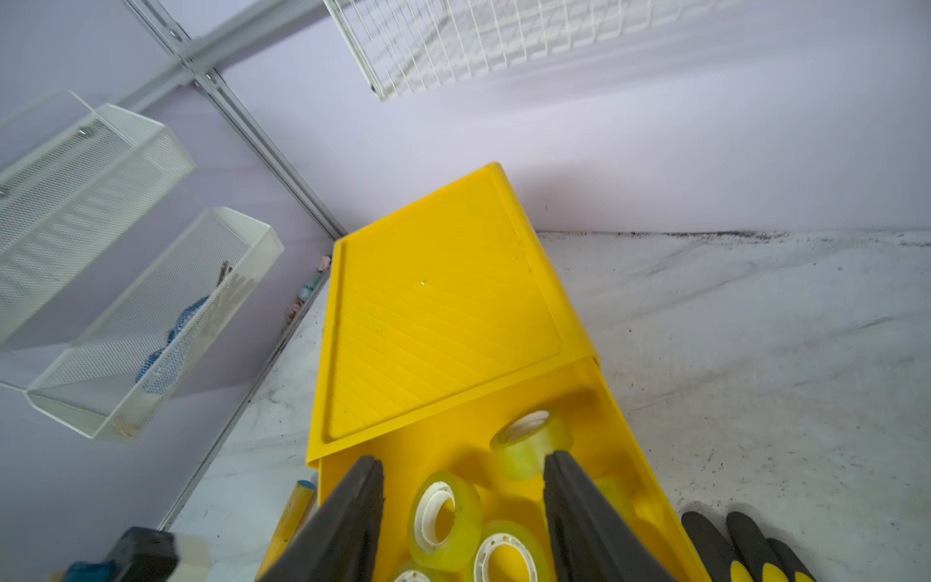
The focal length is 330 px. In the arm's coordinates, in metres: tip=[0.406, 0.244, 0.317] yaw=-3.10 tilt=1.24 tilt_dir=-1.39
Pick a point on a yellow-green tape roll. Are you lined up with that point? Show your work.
Yellow-green tape roll: pixel (447, 554)
Where the gripper would land if it went straight down: (582, 567)
Error right in the image ≈ -0.054 m
Error up in the image ≈ -0.007 m, ignoring height (the point only appears above the landing spot because of the viewpoint)
Image right, in the arm's axes = (cos(yaw), sin(yaw)) = (cos(-3.10), sin(-3.10)) = (-0.999, -0.042)
Image up, in the arm's axes = (-sin(yaw), cos(yaw)) = (0.042, -0.999)
Move = error right × image right + error up × image up = -0.054 × (-0.999, -0.042) + (-0.007) × (0.042, -0.999) = (0.054, 0.009) m
Goal = tip + move = (0.406, 0.244) + (0.054, 0.009) = (0.460, 0.253) m
Length of the move = √(0.054² + 0.009²) = 0.055 m
Lined up (within 0.02 m)? 0.055 ≥ 0.02, so no
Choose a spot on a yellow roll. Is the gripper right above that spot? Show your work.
Yellow roll: pixel (502, 532)
Where the gripper would land if it went straight down: (582, 567)
Error right in the image ≈ -0.024 m
Error up in the image ≈ 0.003 m
Image right, in the arm's axes = (cos(yaw), sin(yaw)) = (cos(-3.10), sin(-3.10)) = (-0.999, -0.042)
Image up, in the arm's axes = (-sin(yaw), cos(yaw)) = (0.042, -0.999)
Move = error right × image right + error up × image up = -0.024 × (-0.999, -0.042) + 0.003 × (0.042, -0.999) = (0.024, -0.002) m
Goal = tip + move = (0.406, 0.244) + (0.024, -0.002) = (0.430, 0.242) m
Length of the move = √(0.024² + (-0.002)²) = 0.024 m
Lined up (within 0.02 m)? 0.024 ≥ 0.02, so no
